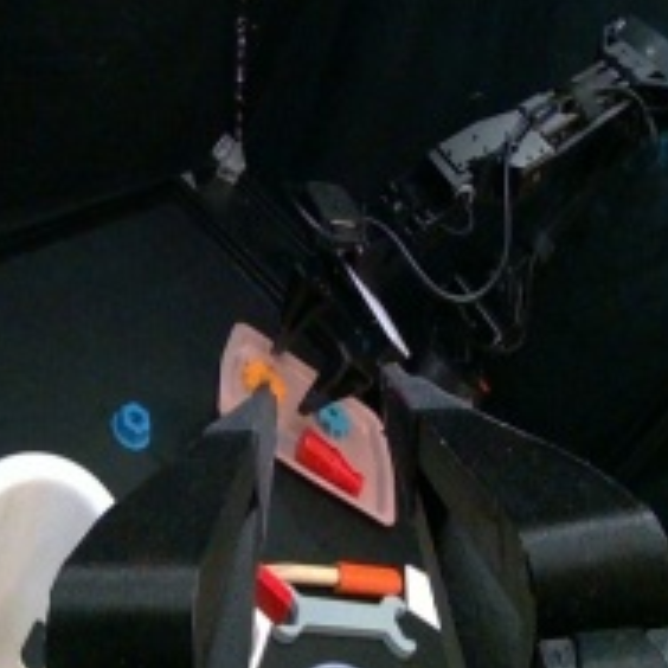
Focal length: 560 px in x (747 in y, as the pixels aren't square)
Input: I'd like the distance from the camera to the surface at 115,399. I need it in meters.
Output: 0.525 meters, roughly.
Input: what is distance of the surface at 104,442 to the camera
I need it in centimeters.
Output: The camera is 48.9 centimeters from the surface at 104,442.
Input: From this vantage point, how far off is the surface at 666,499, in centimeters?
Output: That's 86.6 centimeters.
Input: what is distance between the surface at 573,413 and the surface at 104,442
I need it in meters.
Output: Close to 0.715 meters.
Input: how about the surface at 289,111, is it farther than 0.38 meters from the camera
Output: Yes
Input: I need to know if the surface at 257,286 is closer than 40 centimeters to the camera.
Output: No
